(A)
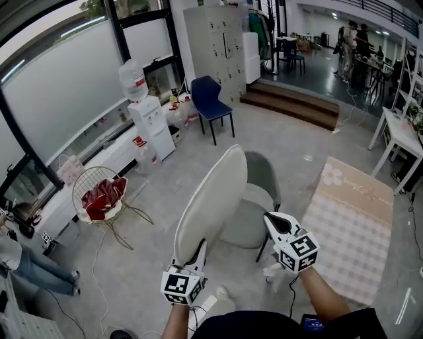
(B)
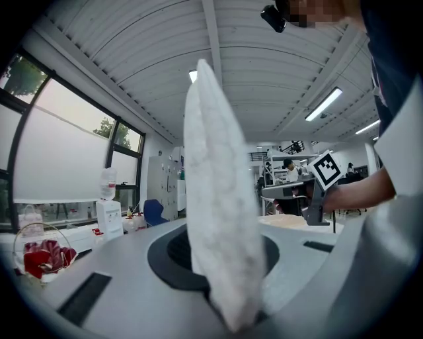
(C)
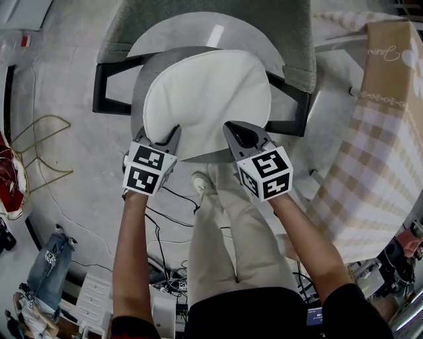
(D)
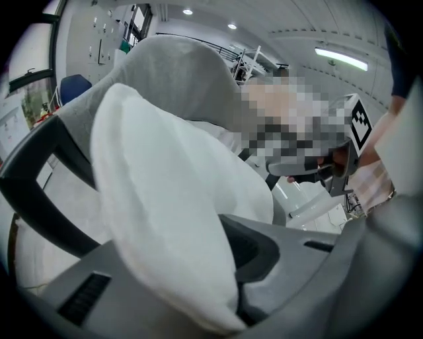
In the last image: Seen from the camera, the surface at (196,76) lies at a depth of 0.24 m.
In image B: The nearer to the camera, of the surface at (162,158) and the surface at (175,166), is the surface at (162,158).
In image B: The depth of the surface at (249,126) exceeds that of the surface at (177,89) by 1.51 m.
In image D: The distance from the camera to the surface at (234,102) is 0.30 m.
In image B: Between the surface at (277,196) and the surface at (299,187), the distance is 0.05 m.
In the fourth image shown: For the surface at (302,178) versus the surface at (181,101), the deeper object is the surface at (181,101).
